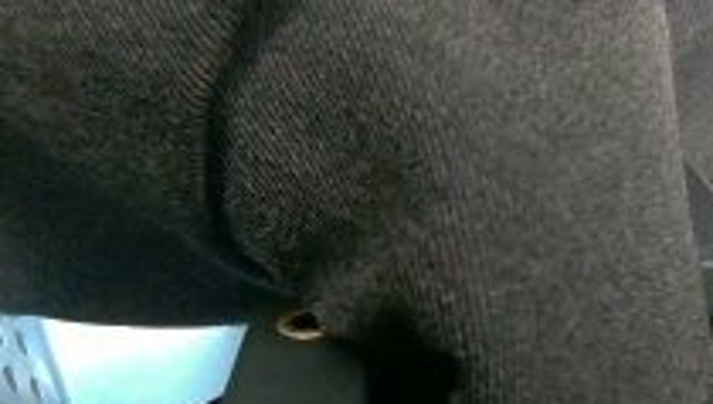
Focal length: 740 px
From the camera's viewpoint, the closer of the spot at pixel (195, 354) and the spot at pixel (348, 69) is the spot at pixel (348, 69).
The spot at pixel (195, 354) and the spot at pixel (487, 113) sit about 196 mm from each other.
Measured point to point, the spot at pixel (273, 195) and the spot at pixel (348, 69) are 14 mm apart.
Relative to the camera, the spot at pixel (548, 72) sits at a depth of 65 mm.
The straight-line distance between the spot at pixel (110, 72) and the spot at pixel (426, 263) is 34 mm.
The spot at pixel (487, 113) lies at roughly 64 mm from the camera.
